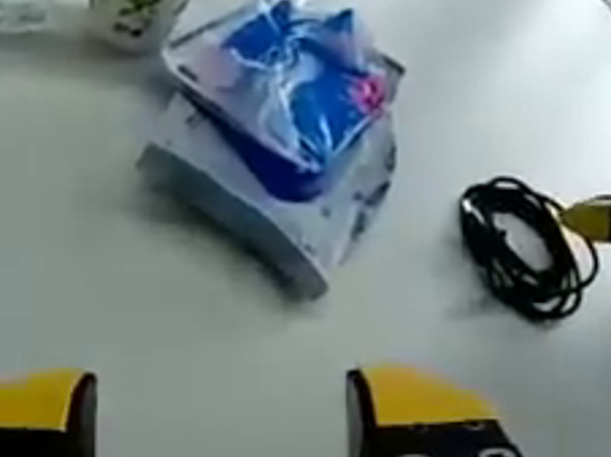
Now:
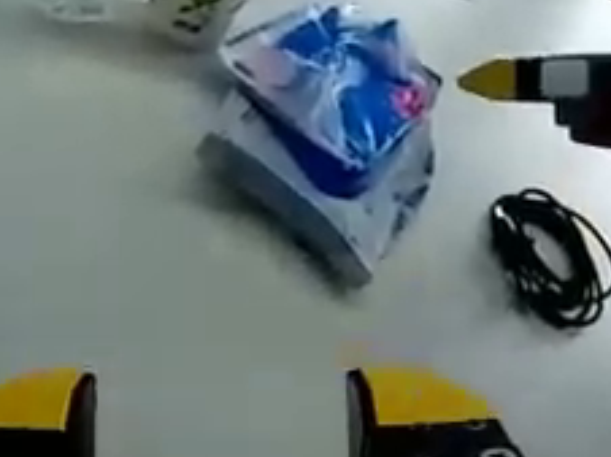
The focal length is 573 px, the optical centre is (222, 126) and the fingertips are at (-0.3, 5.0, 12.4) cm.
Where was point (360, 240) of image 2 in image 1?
[316, 247]
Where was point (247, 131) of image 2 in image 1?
[192, 137]
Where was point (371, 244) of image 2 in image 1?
[328, 251]
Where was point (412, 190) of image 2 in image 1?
[373, 188]
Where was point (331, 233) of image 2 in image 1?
[283, 242]
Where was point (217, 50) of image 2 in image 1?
[160, 53]
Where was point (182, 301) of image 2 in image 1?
[128, 322]
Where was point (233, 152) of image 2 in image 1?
[175, 163]
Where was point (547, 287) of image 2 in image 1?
[521, 280]
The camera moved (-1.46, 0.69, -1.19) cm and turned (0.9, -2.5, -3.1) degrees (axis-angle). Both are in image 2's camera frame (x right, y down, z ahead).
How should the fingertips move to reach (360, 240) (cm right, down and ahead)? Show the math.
Match in image 1: (316, 247)
Lens distortion: too large to triangulate
Depth ≈ 26.6 cm
Right of the camera ≈ 6.6 cm
Down from the camera ≈ 5.5 cm
From the fingertips = (right, down, depth) − fingertips = (6.6, 5.5, 26.6) − (-0.3, 5.0, 12.4) = (6.9, 0.5, 14.2) cm
Would closing now pinch that exact spot? no
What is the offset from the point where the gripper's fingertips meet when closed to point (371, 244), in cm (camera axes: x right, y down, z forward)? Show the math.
Match in image 1: (328, 251)
Lens distortion: too large to triangulate
Depth ≈ 26.8 cm
Right of the camera ≈ 7.3 cm
Down from the camera ≈ 5.7 cm
From the fingertips = (right, down, depth) − fingertips = (7.3, 5.7, 26.8) − (-0.3, 5.0, 12.4) = (7.6, 0.7, 14.4) cm
Would closing now pinch that exact spot? no
